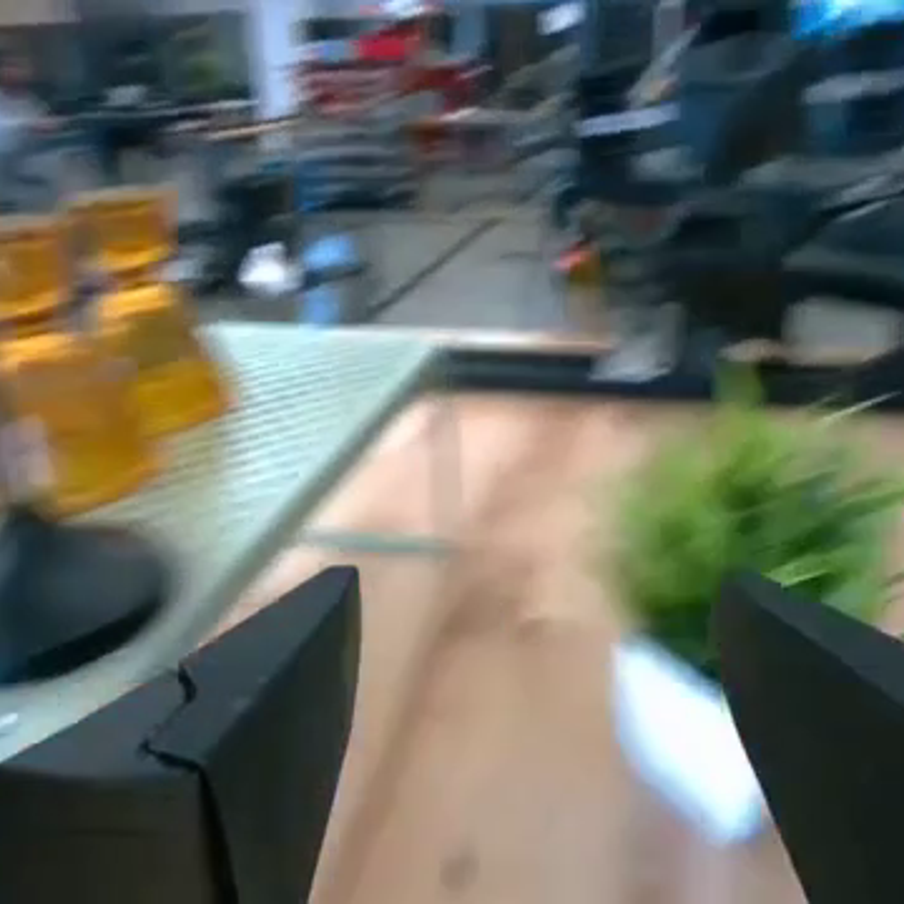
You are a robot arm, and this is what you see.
* **the white pot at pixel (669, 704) lateral side relative to the gripper:** Right.
* **the white pot vertical offset from gripper line, gripper frame:** 13 centimeters down.
* **left or right from the jaws to the black stemmed holder at pixel (53, 591):** Left.
* **sensor-to-white pot distance:** 30 centimeters.
* **remaining TCP advance to the black stemmed holder at pixel (53, 591):** 8 centimeters.
